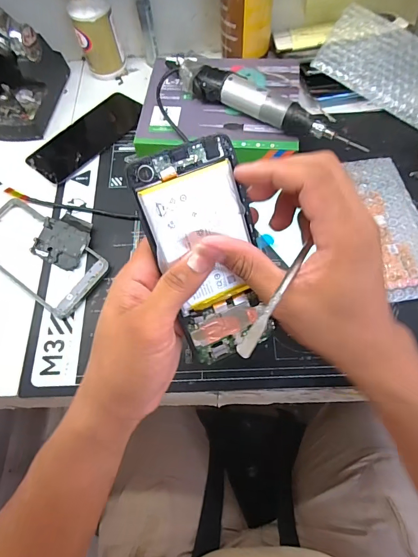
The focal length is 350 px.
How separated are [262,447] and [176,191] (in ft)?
1.695

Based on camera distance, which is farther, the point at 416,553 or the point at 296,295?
the point at 416,553

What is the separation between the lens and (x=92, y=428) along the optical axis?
9.02 inches

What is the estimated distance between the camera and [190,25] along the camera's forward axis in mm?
516

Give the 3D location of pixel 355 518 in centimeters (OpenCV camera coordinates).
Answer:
(18.0, 29.6, 43.4)

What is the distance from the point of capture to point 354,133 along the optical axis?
1.424 feet

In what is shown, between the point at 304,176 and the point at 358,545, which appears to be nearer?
the point at 304,176

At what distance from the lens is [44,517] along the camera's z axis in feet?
0.786

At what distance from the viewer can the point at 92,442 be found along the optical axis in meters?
0.232

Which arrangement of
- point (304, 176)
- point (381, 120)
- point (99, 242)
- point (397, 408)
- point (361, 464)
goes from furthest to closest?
1. point (361, 464)
2. point (381, 120)
3. point (99, 242)
4. point (397, 408)
5. point (304, 176)

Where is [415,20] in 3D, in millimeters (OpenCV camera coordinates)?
(274, -343, 469)

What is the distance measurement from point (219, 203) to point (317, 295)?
88 mm

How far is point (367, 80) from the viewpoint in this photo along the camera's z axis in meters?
0.423

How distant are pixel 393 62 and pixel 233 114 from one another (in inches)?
7.85

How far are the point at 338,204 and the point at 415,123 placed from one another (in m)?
0.321

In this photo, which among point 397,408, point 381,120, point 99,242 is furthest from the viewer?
point 381,120

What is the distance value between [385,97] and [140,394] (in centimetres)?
43.6

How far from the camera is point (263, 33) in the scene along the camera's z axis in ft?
1.470

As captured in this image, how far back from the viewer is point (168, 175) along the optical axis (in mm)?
222

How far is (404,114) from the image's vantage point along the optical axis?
42.4cm

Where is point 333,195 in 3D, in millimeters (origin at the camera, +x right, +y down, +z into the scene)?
(70, -47, 199)

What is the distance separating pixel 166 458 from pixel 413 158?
520mm

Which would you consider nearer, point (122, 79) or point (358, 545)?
point (358, 545)
